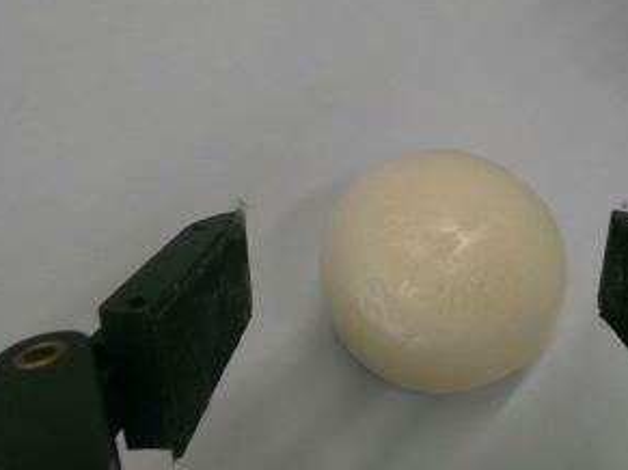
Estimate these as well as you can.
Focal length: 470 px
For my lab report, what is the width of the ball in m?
0.066
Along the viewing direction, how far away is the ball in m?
0.115
